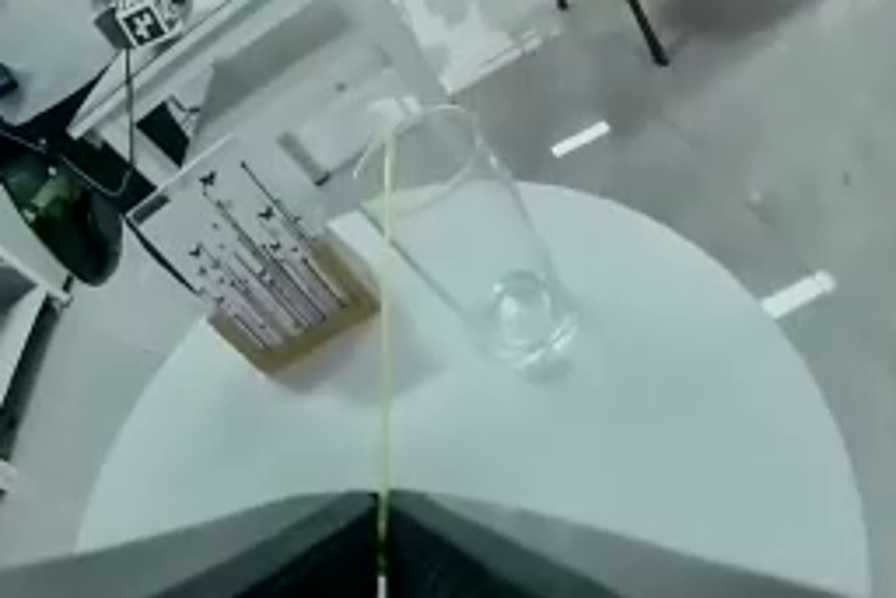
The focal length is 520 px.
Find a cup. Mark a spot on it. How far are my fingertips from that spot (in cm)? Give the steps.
Where the fingertips would meet: pixel (343, 487), depth ~ 10.7 cm
Cup: pixel (439, 194), depth ~ 20.1 cm
Forward = object depth - fingertip depth = 20.1 - 10.7 = 9.4 cm
Right of the fingertips ~ 3.1 cm
Down from the fingertips ~ -7.1 cm
Distance = sqrt(forward**2 + right**2 + down**2) = sqrt(9.4**2 + 3.1**2 + (-7.1)**2) = 12.2 cm
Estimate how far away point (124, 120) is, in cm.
85.0
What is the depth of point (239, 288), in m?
0.337
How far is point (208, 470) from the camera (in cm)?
33.6
